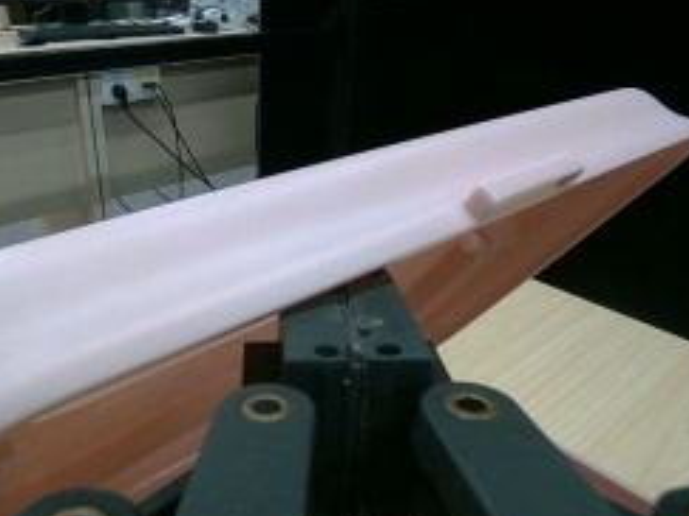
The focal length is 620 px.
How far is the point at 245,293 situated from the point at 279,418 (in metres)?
0.024

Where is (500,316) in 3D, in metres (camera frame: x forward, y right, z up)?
(0.589, 0.143, -0.054)

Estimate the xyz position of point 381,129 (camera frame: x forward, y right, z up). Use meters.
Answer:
(1.438, 0.081, 0.297)

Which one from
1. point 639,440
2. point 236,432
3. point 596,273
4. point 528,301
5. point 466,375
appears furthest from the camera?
point 596,273

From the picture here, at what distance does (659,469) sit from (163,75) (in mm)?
1466

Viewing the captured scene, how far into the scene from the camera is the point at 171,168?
169.9cm

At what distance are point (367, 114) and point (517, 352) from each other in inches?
39.42

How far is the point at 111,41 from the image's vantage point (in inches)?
55.11

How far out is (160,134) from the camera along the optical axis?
5.332ft

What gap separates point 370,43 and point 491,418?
1.403m

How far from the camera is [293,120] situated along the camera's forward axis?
1.476 m

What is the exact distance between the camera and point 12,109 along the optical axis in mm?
1360

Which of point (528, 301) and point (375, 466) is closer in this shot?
point (375, 466)

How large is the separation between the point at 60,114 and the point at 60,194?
0.205 m

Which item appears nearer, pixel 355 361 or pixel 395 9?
pixel 355 361

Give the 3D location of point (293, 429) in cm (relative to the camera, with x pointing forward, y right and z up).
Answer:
(6.7, -0.6, -1.9)

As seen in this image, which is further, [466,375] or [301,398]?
[466,375]

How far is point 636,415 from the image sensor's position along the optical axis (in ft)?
1.550

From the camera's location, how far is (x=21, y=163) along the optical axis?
4.654ft

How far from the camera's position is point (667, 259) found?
42.19 inches

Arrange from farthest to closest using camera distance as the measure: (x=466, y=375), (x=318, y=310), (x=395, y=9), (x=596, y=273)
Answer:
1. (x=395, y=9)
2. (x=596, y=273)
3. (x=466, y=375)
4. (x=318, y=310)

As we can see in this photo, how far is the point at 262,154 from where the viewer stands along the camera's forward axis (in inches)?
58.85

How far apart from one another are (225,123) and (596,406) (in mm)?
1472
